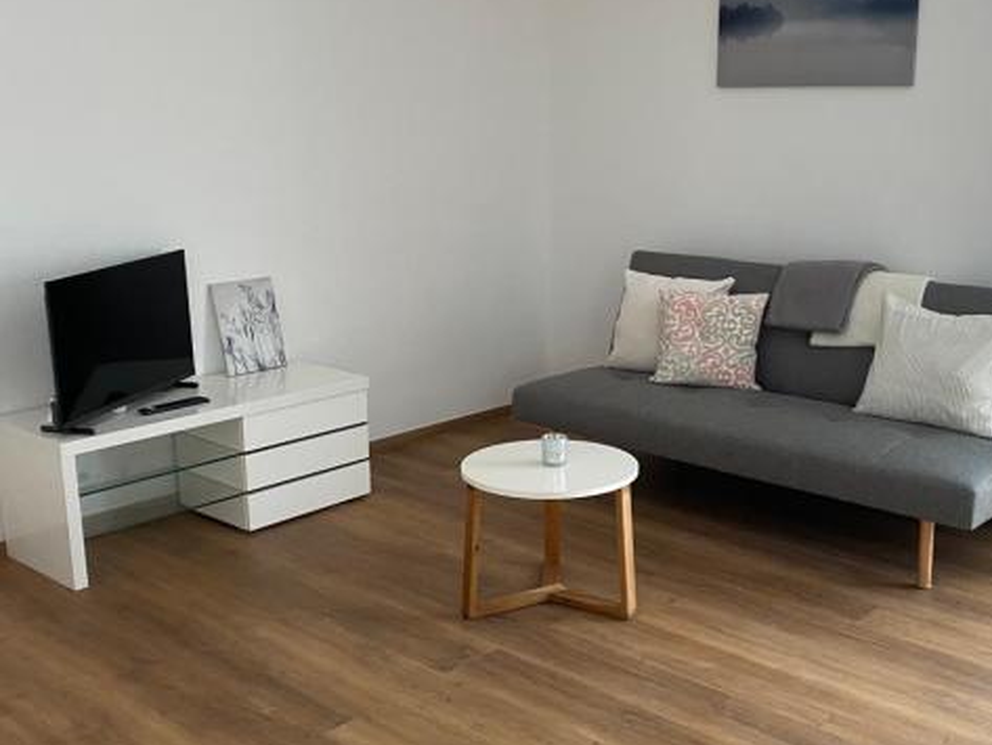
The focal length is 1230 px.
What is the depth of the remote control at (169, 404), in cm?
403.3
